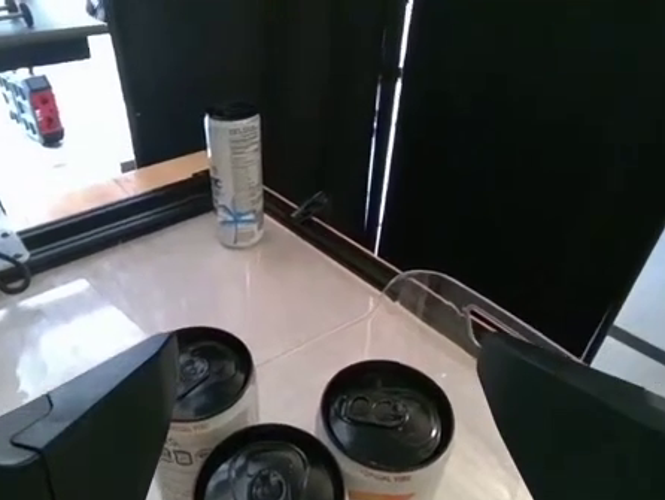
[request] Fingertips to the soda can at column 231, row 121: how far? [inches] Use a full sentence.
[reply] The separation between the fingertips and the soda can at column 231, row 121 measures 16.5 inches.
